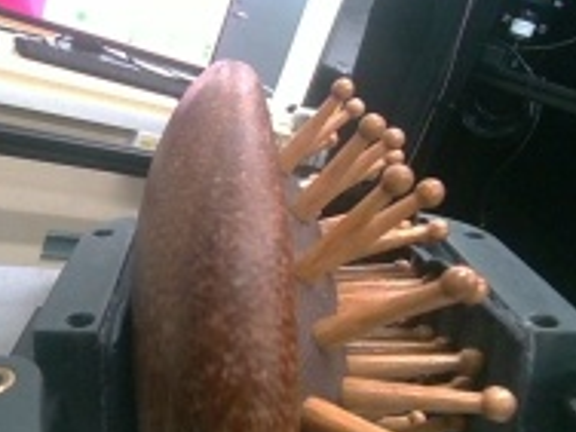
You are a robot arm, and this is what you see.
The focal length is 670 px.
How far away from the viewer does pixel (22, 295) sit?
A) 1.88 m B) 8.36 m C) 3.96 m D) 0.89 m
A)

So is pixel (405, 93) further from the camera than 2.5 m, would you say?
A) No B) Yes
A)

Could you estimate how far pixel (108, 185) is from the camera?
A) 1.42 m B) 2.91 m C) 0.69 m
A)

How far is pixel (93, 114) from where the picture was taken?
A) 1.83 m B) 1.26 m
B)

